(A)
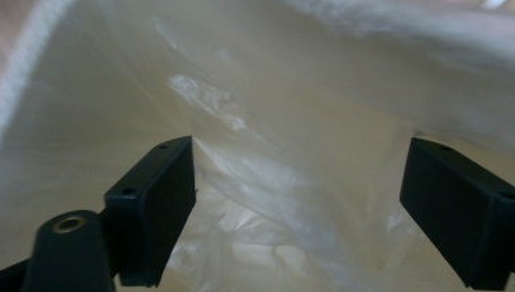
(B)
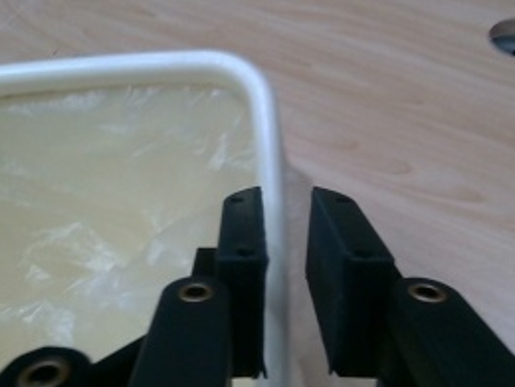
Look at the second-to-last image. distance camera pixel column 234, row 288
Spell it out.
Twenty centimetres
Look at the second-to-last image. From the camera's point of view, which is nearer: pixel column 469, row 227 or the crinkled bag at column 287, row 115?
Pixel column 469, row 227
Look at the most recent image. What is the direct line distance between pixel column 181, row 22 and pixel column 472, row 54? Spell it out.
Twenty-seven centimetres
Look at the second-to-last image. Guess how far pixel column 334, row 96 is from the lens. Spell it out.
Nineteen centimetres
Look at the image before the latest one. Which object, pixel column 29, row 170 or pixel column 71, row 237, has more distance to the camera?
Pixel column 29, row 170
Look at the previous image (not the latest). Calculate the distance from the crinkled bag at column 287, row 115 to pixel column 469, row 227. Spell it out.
Fourteen centimetres
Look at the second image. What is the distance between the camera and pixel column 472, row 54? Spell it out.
Thirty-six centimetres
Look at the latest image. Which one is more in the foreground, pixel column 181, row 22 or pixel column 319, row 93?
Pixel column 319, row 93
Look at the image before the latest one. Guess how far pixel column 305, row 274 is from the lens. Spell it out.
Twenty centimetres
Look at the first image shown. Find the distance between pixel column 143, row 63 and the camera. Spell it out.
Twenty-one centimetres
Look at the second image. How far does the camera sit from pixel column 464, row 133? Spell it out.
Thirty-two centimetres
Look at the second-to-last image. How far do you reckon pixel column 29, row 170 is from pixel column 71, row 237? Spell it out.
Eighteen centimetres
